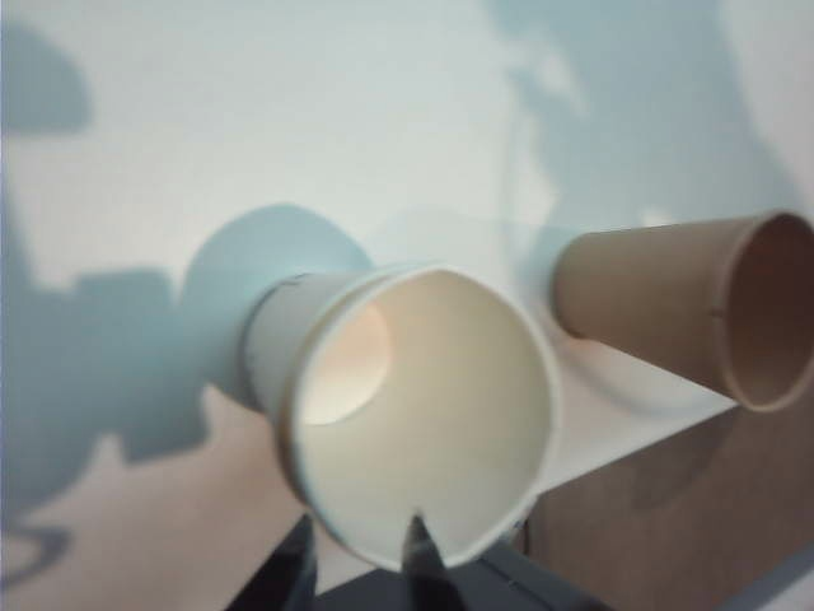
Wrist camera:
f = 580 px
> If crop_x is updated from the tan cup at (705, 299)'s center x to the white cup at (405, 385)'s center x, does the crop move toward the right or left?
Left
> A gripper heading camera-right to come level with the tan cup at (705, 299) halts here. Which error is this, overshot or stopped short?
Stopped short
